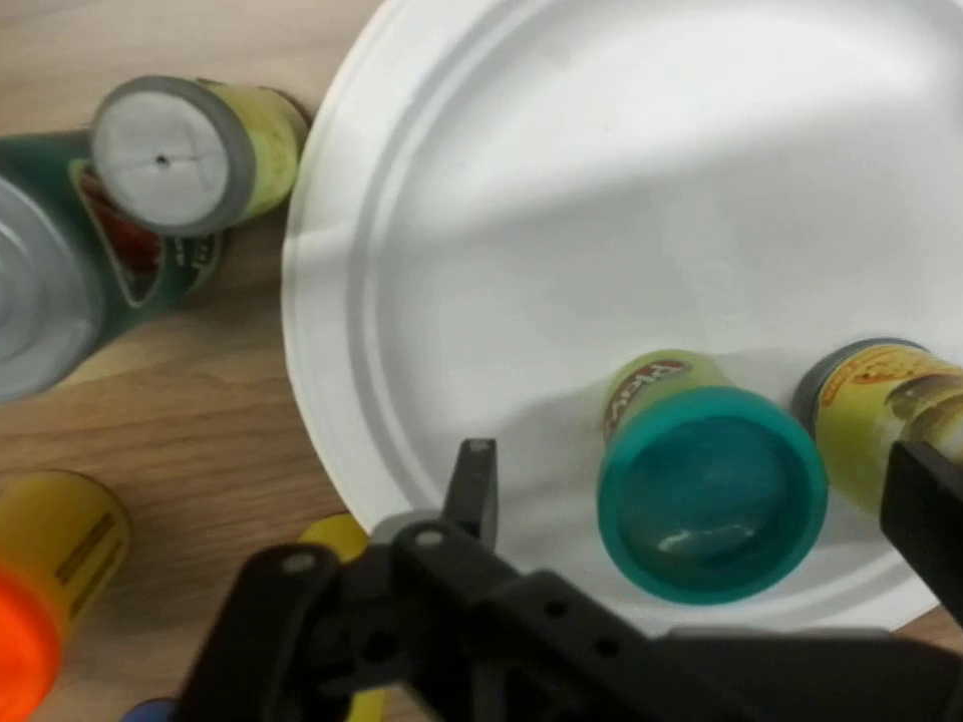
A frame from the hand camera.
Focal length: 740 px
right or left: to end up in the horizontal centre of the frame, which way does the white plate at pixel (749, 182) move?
left
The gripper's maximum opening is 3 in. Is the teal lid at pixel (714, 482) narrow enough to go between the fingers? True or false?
true
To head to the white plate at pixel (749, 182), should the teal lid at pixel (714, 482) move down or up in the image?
up
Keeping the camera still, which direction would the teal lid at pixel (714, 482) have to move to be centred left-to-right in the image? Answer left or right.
left
